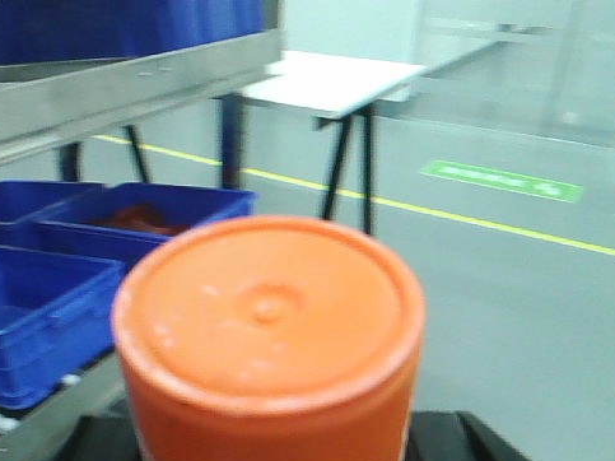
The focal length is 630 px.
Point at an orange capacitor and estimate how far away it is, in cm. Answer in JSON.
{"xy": [268, 369], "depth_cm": 8.0}
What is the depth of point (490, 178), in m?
3.03
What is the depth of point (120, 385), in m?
1.19
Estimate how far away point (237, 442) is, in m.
0.08
